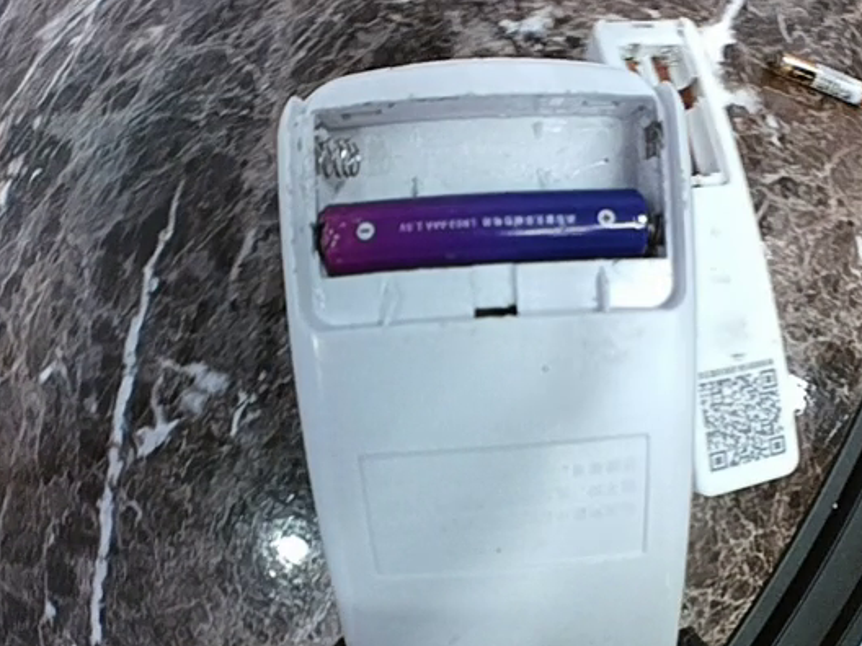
Moving the QR label at (740, 403) toward the purple battery at (570, 224): is that a move to the left or to the right in this view?
A) right
B) left
-> B
I'm trying to figure out the layout here. Is the gold battery at (823, 79) on the left or the right of the purple battery at (570, 224) in the photo?
A) left
B) right
-> B
Quick one: is the QR label at (740, 403) closer to the lens than the purple battery at (570, 224), or farther?
A) closer
B) farther
-> B
To reach the QR label at (740, 403), which vertical direction in the picture must the gold battery at (823, 79) travel?
A) up
B) down
-> B
To land on the QR label at (740, 403), should the purple battery at (570, 224) move up or down on screen?
A) up
B) down
-> B
Toward the purple battery at (570, 224): does the gold battery at (823, 79) go closer to the camera or farther from the camera?
A) farther
B) closer
-> B
